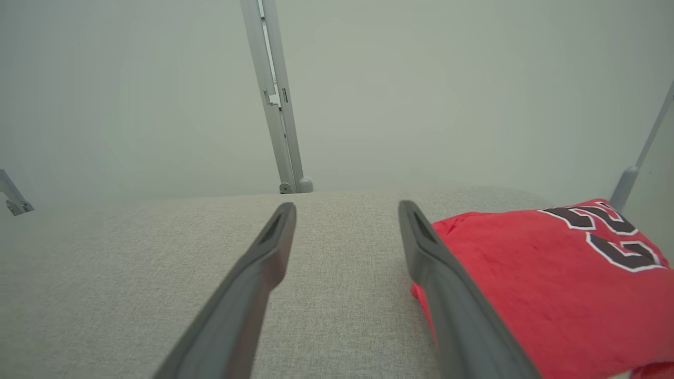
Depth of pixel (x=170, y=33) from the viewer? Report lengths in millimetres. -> 606 mm from the camera.
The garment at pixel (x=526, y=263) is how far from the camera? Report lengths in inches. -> About 7.6 in from the camera.
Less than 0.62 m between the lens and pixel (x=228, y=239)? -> Yes
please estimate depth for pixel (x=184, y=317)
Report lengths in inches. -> The camera is 9.7 in from pixel (x=184, y=317).
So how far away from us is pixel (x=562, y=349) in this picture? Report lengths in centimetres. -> The camera is 14.7 cm from pixel (x=562, y=349).
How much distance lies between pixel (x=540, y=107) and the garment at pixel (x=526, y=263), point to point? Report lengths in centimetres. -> Estimated: 63.0 cm.
